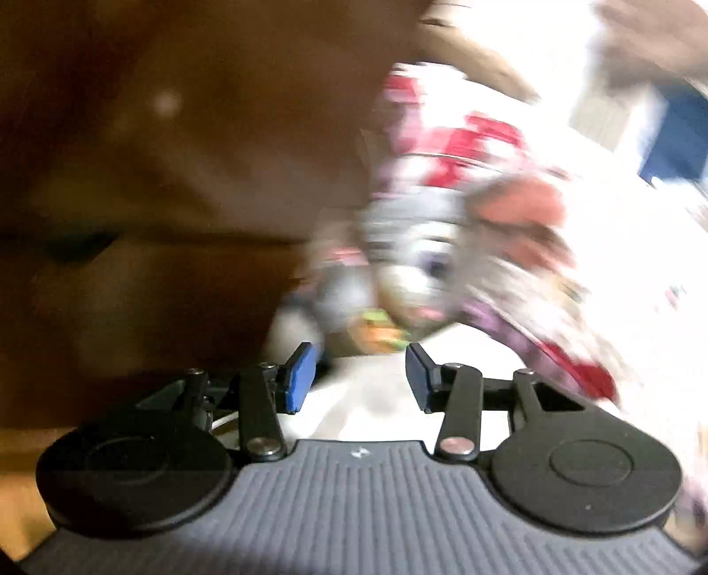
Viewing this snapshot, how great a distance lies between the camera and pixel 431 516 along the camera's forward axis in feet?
0.145

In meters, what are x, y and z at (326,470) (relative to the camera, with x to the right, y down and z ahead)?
(-0.006, 0.037, 0.056)

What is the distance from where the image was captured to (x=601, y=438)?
0.173 feet

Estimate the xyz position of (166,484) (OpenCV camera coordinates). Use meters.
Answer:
(-0.036, 0.038, 0.045)

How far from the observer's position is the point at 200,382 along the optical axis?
86 mm

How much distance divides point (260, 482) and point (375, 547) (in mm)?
25

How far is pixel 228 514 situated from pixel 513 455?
0.055m

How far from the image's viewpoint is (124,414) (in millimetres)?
61

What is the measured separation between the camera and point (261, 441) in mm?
64

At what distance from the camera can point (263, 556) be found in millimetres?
35

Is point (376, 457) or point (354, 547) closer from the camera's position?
point (354, 547)

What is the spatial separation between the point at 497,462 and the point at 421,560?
0.027m

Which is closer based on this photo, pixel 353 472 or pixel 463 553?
pixel 463 553

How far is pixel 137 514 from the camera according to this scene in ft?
0.117

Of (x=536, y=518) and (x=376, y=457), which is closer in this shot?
(x=536, y=518)

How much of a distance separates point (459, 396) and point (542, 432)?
0.091ft

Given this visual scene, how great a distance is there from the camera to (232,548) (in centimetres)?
3.5

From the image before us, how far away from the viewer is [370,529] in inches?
1.65

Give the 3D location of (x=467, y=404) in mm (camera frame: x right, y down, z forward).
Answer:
(29, 32, 79)

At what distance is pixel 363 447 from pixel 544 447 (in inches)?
1.54
